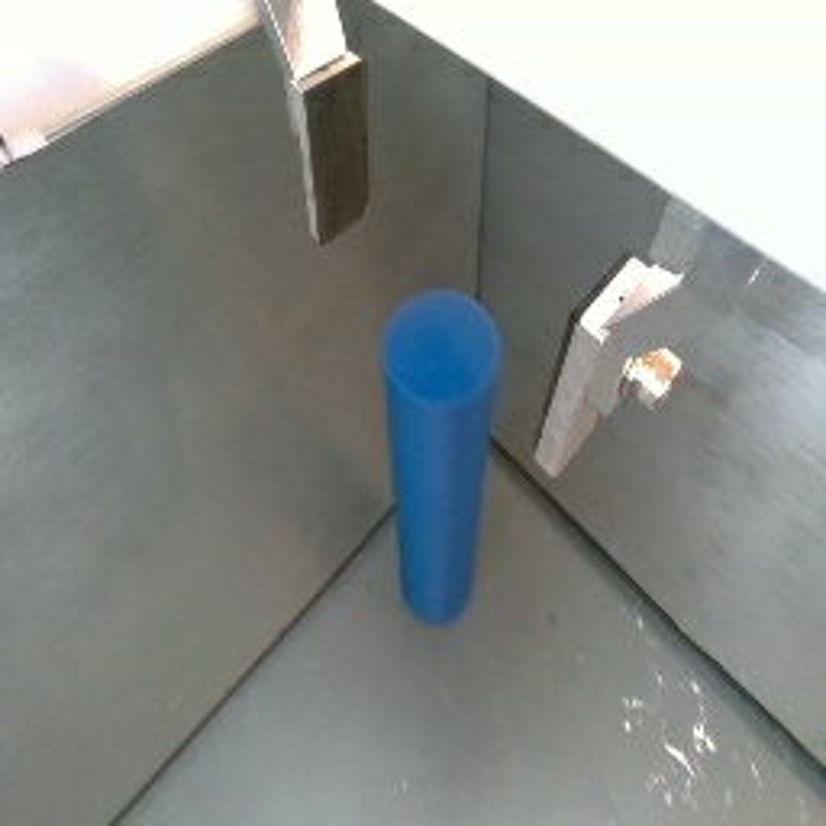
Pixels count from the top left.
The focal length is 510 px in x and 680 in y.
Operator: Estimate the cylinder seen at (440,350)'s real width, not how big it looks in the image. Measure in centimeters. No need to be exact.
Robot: 4 centimeters
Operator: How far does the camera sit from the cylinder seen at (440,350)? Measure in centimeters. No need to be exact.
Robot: 17 centimeters
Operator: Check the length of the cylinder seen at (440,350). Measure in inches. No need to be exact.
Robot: 6 inches
